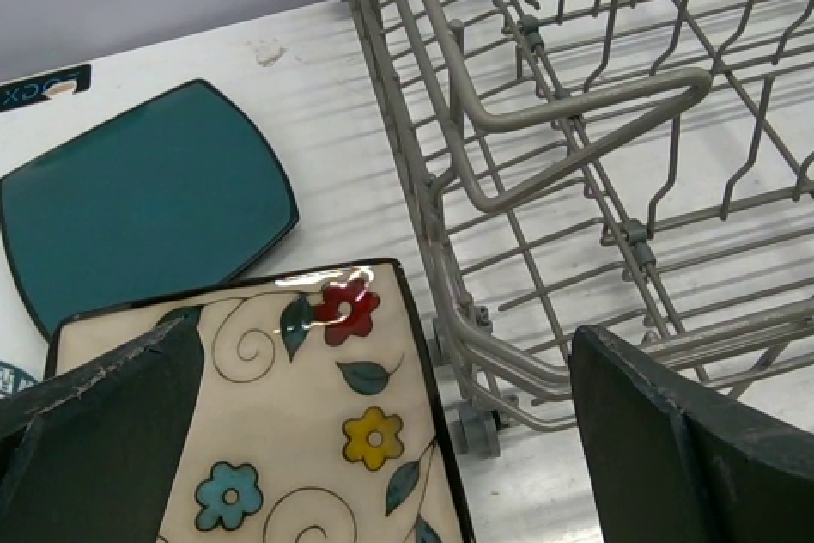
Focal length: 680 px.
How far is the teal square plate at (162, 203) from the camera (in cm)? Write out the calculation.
Real span: about 18.6 cm
Opposite edges: (13, 277), (270, 149)
Span in pixels = sqrt((270 - 13)^2 + (277 - 149)^2) = 287 px
Distance = focal length * real span / span in pixels = 680 * 18.6 / 287 = 44.1 cm
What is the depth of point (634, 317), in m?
0.372
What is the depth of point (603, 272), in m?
0.394
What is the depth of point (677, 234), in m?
0.406
